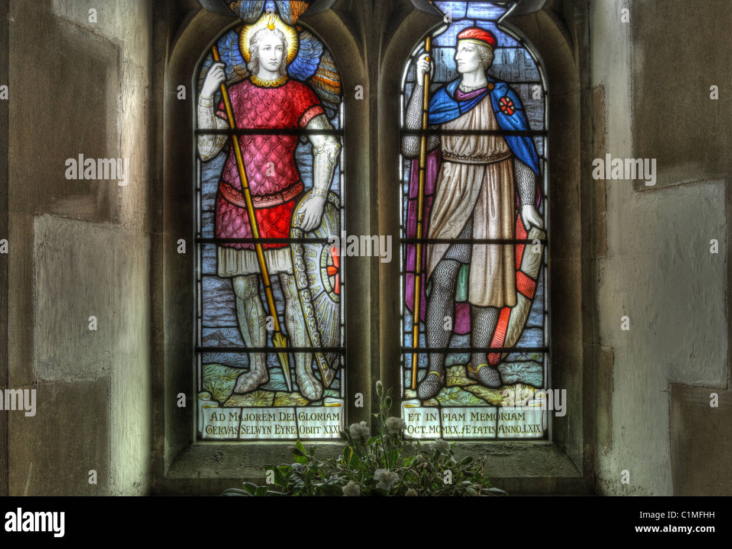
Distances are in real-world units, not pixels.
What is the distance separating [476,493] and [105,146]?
1.69 metres

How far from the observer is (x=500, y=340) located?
9.02 ft

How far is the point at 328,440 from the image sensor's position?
266cm

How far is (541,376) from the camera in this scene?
276 centimetres

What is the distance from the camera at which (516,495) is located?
2.58 meters

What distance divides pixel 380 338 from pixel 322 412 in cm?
43

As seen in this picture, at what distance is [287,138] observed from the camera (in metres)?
2.74

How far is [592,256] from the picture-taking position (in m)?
2.61

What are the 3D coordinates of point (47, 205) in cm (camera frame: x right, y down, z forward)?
(-95, -21, 176)

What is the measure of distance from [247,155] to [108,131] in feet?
2.31

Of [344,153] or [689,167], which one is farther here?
[344,153]

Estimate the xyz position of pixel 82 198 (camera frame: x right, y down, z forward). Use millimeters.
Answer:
(-943, -253, 1960)

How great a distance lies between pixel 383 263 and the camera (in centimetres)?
266

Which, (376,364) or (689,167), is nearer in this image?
(689,167)

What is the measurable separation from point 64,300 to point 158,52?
51.5 inches

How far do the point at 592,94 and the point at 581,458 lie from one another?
5.25 ft

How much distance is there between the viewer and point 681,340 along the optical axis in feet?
6.62

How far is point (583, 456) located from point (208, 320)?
1.77m

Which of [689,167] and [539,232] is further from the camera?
[539,232]

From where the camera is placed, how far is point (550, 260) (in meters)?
2.73

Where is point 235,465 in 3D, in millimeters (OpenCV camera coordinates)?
(-567, 831, 2570)
